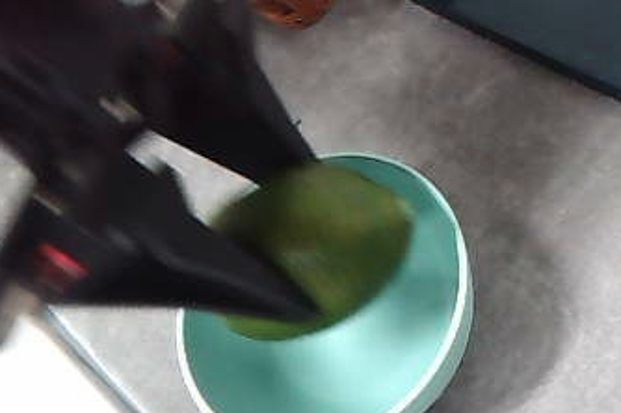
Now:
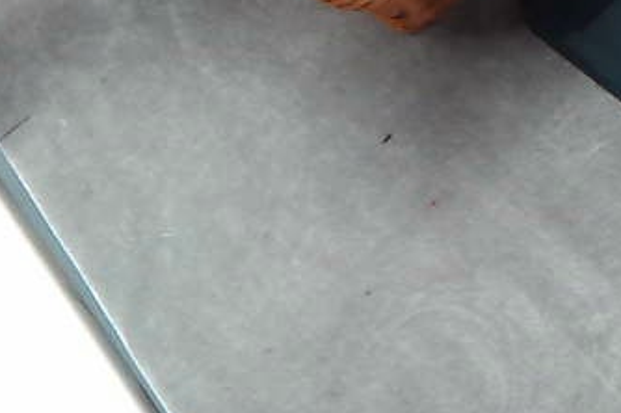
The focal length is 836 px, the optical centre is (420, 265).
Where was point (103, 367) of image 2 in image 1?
[76, 381]
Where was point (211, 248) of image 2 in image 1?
hidden
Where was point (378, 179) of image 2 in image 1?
hidden
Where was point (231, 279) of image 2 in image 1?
hidden
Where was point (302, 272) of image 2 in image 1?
hidden
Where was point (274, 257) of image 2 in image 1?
hidden
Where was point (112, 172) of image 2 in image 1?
hidden
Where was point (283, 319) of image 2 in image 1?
hidden
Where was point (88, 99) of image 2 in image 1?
hidden
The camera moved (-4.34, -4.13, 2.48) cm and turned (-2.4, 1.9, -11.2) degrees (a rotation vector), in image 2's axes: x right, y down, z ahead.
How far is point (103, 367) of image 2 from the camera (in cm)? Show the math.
Match in image 1: (76, 381)
Lens distortion: small
With the camera's turn undone = (76, 381) rotated by (2.4, -1.9, 11.2) degrees = (32, 275)
Shift in y = 275 - 367 = -92 px
Pixels from centre = 275 - 265 = 10 px
Depth = (focal length * move down - pixels from centre * move ahead) / shift = (836 * (-4.13) - 10 * 2.48) / (-92) = (-3452.68 - 24.8) / (-92) = -3477.48 / (-92) = 37.8 cm
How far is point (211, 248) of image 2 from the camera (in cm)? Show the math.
Match in image 1: hidden, so can't triangulate
Depth ~ 39.1 cm
